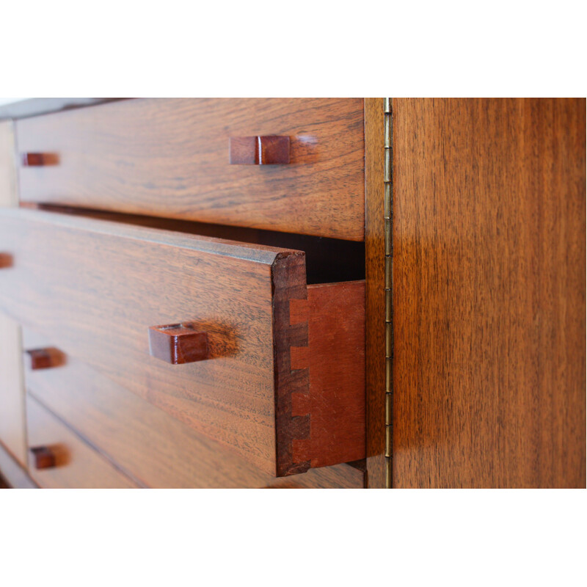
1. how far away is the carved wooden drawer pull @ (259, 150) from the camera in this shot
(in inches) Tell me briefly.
The depth is 39.1 inches.
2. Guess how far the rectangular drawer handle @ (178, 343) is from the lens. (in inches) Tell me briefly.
That's 35.6 inches.
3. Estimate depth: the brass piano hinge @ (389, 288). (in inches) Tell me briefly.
I'd say 37.6 inches.
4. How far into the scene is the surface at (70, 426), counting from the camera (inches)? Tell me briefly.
Approximately 55.0 inches.
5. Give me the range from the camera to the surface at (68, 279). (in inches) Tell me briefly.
Estimated at 44.8 inches.
